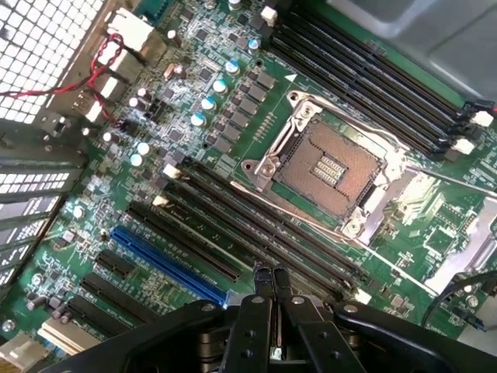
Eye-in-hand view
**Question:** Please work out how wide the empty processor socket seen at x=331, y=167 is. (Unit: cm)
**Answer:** 5.7 cm

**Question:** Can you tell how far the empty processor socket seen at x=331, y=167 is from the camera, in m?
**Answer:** 0.209 m

